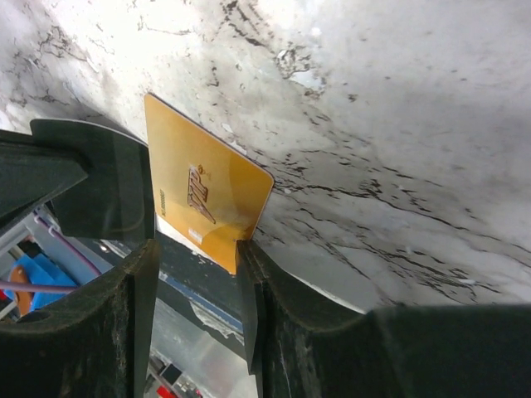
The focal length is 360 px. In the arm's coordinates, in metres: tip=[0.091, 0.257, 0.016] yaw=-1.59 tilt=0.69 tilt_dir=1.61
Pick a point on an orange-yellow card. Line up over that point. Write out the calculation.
Orange-yellow card: at (211, 186)
Where the gripper would land: (217, 227)
Gap right in the picture: about -0.002 m
Gap up in the picture: about 0.025 m
Picture right, in the arm's axes = (cos(yaw), sin(yaw)) = (cos(-1.59), sin(-1.59)) = (-0.019, -1.000)
Picture up, in the arm's axes = (-sin(yaw), cos(yaw)) = (1.000, -0.019)
Move = gap right * picture right + gap up * picture up = -0.002 * (-0.019, -1.000) + 0.025 * (1.000, -0.019) = (0.025, 0.002) m
Goal = tip + move = (0.091, 0.257) + (0.025, 0.002) = (0.116, 0.259) m
Length of the move = sqrt(0.025^2 + 0.002^2) = 0.025 m
Lined up before the move (within 0.02 m)? 0.025 >= 0.02, so no
